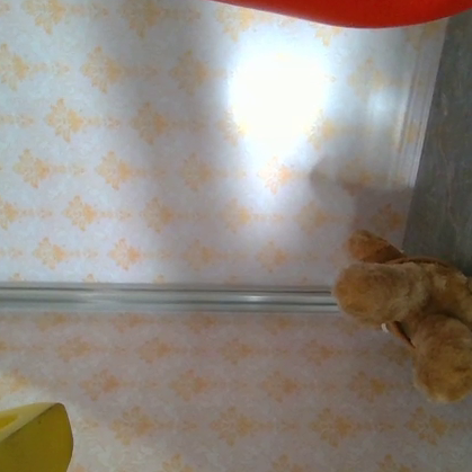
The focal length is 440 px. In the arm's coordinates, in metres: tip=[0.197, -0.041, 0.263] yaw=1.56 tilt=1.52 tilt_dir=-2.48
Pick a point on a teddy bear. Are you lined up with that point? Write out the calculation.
Teddy bear: pixel (415, 311)
Going straight down, the gripper lands: right of the image
Error right in the image ≈ -0.336 m
Error up in the image ≈ 0.145 m
Image right, in the arm's axes = (cos(yaw), sin(yaw)) = (cos(1.56), sin(1.56)) = (0.011, 1.000)
Image up, in the arm's axes = (-sin(yaw), cos(yaw)) = (-1.000, 0.011)
Move = error right × image right + error up × image up = -0.336 × (0.011, 1.000) + 0.145 × (-1.000, 0.011) = (-0.149, -0.334) m
Target = tip + move = (0.197, -0.041) + (-0.149, -0.334) = (0.048, -0.375) m
Length of the move = √((-0.149)² + (-0.334)²) = 0.366 m
Lined up (within 0.02 m)? 0.366 ≥ 0.02, so no
